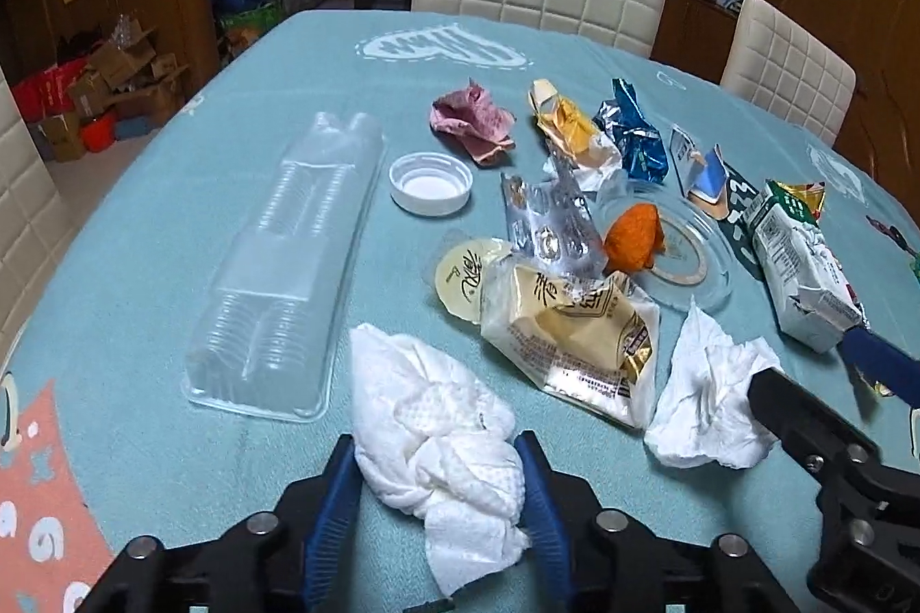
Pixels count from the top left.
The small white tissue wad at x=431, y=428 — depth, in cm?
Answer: Estimated at 10.9 cm.
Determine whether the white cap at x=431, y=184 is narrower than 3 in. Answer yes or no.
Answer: yes
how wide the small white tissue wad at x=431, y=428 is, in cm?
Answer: About 4.5 cm.
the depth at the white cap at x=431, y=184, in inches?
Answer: Depth: 7.6 in.
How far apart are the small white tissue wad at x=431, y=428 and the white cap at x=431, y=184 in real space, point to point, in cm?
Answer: Straight line: 12.9 cm.
